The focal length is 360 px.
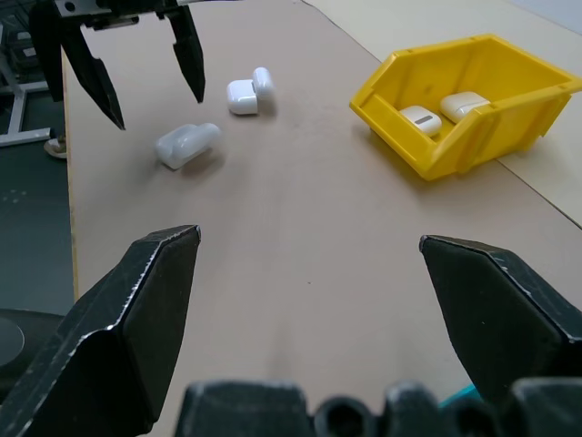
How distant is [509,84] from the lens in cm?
34.9

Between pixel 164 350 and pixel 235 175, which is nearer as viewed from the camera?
pixel 164 350

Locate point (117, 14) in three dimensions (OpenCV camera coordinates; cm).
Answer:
(-11.8, -14.4, 24.9)

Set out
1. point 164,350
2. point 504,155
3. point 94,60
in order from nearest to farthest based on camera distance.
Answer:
point 164,350 < point 94,60 < point 504,155

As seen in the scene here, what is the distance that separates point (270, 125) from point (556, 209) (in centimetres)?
26.8

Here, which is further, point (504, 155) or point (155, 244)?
point (504, 155)

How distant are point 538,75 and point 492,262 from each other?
13.63 inches

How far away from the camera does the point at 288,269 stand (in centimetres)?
25.4

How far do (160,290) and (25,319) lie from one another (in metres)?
0.398

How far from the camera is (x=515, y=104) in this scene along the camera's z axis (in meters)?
0.275

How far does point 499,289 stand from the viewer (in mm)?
68

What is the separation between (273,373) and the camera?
0.205m

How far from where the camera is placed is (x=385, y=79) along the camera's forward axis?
13.13 inches

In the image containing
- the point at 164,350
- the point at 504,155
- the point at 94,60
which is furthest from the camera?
the point at 504,155

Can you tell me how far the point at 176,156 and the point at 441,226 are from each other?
9.12 inches

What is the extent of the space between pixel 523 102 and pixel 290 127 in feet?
0.670

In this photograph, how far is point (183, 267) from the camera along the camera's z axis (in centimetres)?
8.5

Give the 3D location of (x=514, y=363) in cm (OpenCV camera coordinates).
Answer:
(4.1, 2.6, 6.5)

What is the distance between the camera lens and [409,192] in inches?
12.03

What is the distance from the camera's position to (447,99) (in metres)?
0.353

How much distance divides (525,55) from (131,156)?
1.246ft

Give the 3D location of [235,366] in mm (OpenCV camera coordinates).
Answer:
(-30, 85, 207)

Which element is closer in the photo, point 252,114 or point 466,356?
point 466,356
